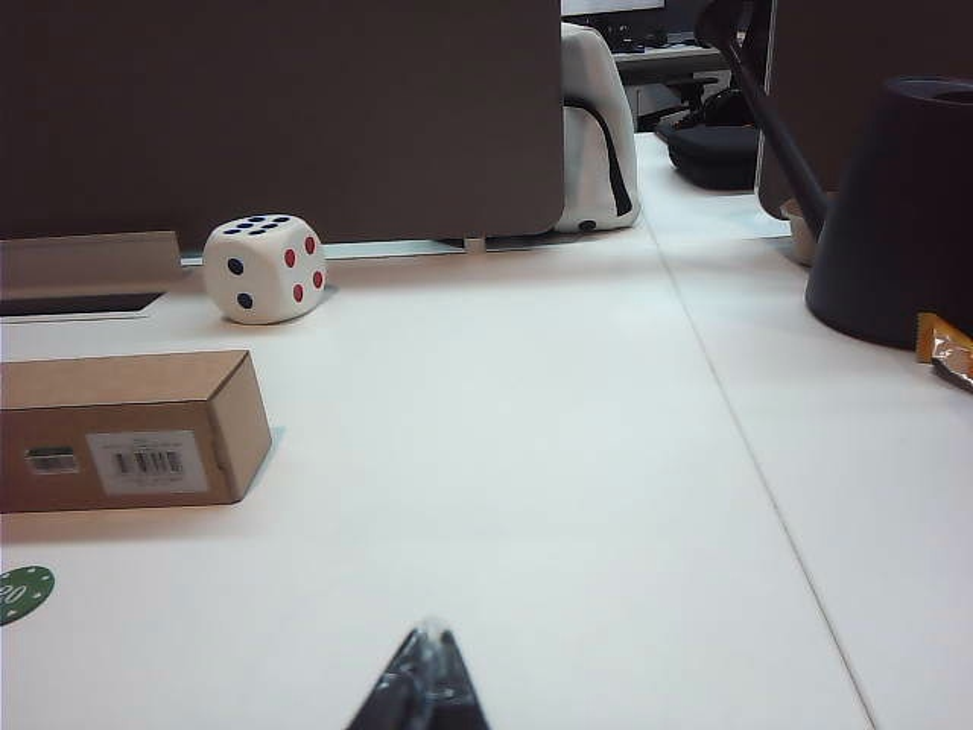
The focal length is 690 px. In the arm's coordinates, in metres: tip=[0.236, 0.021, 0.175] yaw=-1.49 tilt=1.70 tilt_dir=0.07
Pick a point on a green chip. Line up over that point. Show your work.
Green chip: pixel (23, 590)
Where the gripper would land: below the picture
Gap right in the picture ≈ -0.237 m
Gap up in the picture ≈ 0.186 m
Picture right, in the arm's axes = (cos(yaw), sin(yaw)) = (cos(-1.49), sin(-1.49)) = (0.081, -0.997)
Picture up, in the arm's axes = (-sin(yaw), cos(yaw)) = (0.997, 0.081)
Move = gap right × picture right + gap up × picture up = -0.237 × (0.081, -0.997) + 0.186 × (0.997, 0.081) = (0.166, 0.251) m
Target = tip + move = (0.236, 0.021) + (0.166, 0.251) = (0.402, 0.272) m
Distance to move = √(0.166² + 0.251²) = 0.301 m
Already lined up (within 0.02 m)? 0.301 ≥ 0.02, so no
